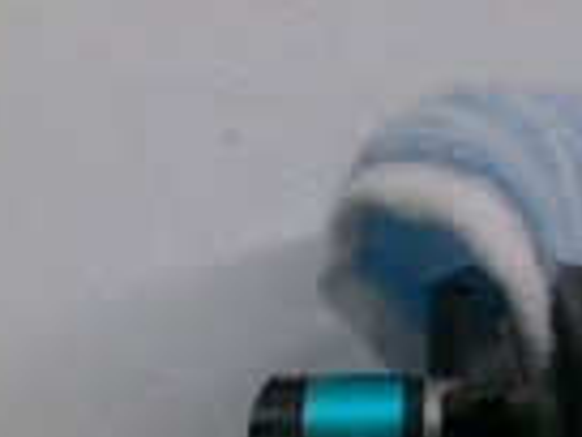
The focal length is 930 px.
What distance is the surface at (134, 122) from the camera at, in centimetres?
17.5
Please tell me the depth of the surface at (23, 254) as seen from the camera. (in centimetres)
14.9
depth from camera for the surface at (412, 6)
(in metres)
0.222
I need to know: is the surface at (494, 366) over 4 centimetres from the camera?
yes
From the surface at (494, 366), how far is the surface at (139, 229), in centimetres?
8.4
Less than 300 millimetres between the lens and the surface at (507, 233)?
yes
